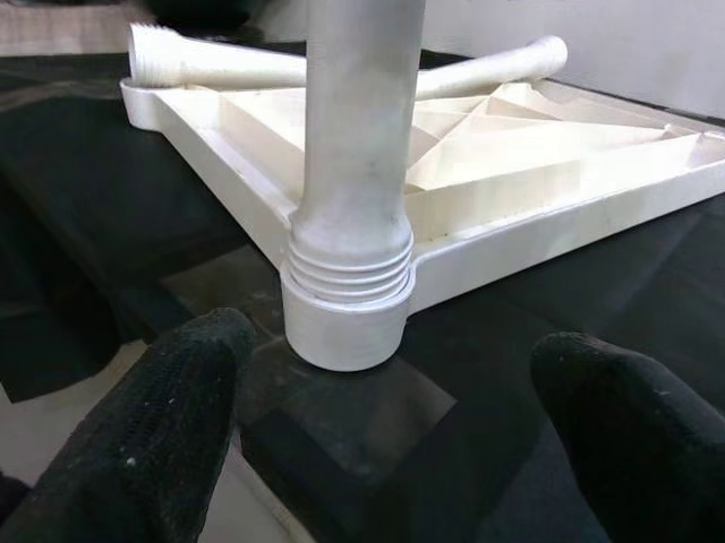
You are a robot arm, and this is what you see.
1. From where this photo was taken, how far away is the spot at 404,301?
The spot at 404,301 sits about 18.2 cm away.
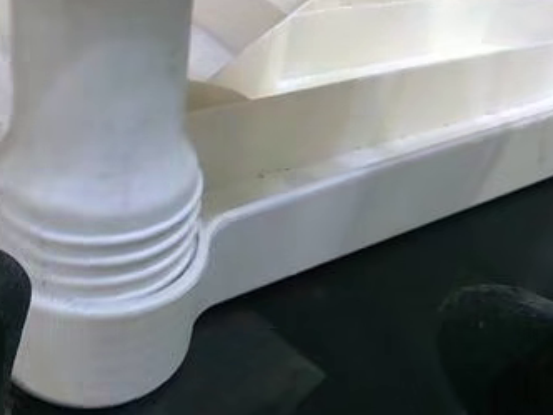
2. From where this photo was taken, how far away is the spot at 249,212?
The spot at 249,212 sits about 20.8 cm away.
